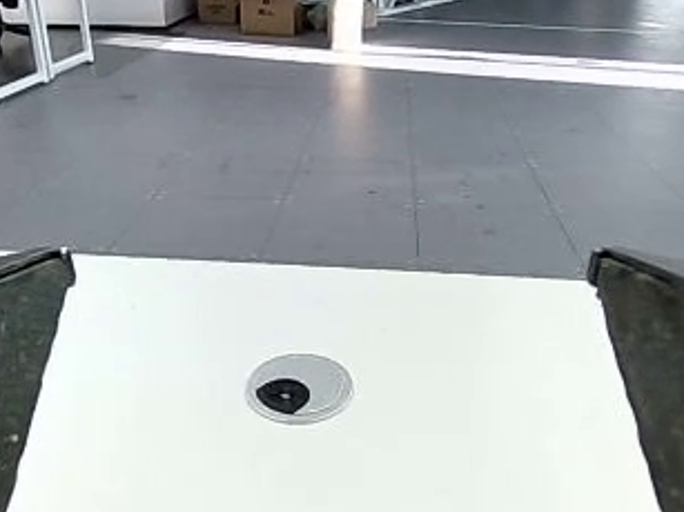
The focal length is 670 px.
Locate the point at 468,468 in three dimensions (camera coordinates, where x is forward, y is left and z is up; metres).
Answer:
(0.319, -0.059, -0.099)

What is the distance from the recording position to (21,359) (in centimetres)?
8.7

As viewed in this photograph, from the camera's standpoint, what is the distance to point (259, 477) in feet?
1.029

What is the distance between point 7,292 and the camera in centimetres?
8.4

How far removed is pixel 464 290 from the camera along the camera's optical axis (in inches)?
18.07

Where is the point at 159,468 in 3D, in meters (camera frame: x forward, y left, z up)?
(0.317, 0.085, -0.098)

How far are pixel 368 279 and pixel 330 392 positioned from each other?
0.123m

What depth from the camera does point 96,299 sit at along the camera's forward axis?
1.465ft

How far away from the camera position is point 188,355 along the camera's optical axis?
0.394 meters

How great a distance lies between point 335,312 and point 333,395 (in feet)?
0.257

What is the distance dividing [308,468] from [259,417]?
43mm

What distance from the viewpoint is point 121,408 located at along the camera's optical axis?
35.4 cm

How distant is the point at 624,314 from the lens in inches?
3.60

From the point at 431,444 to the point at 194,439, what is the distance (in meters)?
0.115

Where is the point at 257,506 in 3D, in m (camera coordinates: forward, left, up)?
(0.299, 0.037, -0.109)

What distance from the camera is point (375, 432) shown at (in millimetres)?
340
